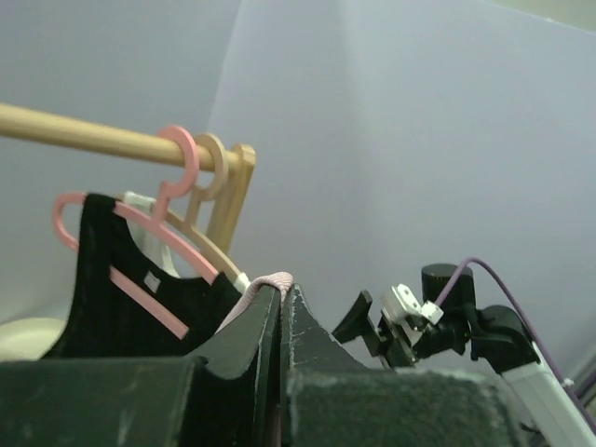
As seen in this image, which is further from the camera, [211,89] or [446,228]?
[211,89]

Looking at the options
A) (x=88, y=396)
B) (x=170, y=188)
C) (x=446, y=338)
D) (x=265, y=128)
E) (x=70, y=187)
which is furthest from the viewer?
(x=265, y=128)

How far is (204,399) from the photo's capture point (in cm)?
4.0

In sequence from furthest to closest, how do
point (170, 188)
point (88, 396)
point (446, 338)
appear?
point (446, 338)
point (170, 188)
point (88, 396)

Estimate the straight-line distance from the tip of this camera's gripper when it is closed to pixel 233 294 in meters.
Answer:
0.24

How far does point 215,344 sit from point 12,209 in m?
0.76

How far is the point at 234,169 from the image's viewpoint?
1.369ft

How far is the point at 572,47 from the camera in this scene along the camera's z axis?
0.65 meters

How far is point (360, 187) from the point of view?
2.803 ft

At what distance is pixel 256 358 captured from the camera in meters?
0.07

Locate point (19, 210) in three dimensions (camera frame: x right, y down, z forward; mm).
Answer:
(-524, -29, 660)

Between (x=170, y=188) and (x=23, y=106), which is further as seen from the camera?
(x=23, y=106)

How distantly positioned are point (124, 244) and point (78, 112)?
14.81 inches

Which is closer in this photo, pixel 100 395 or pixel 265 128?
pixel 100 395

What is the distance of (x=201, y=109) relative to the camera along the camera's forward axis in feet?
3.15

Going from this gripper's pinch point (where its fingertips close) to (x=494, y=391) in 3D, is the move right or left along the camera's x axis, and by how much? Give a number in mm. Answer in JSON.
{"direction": "right", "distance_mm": 25}

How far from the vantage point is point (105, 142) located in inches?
13.58

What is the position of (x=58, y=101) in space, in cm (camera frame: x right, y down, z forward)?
(-43.8, -22.2, 63.9)

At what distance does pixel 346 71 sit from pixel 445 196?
0.35 meters

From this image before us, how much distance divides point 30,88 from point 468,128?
803 mm

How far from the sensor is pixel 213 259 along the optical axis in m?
0.41

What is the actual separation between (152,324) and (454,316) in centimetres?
39.4

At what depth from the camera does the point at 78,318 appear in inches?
19.45

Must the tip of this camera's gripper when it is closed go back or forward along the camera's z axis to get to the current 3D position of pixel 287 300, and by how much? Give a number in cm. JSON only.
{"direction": "back", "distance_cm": 3.3}

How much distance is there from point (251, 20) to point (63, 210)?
0.64 metres

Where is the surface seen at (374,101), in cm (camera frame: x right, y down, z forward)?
(15.7, -27.8, 80.2)

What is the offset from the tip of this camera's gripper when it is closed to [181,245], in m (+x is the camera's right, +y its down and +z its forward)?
(-0.129, -0.003, 0.256)
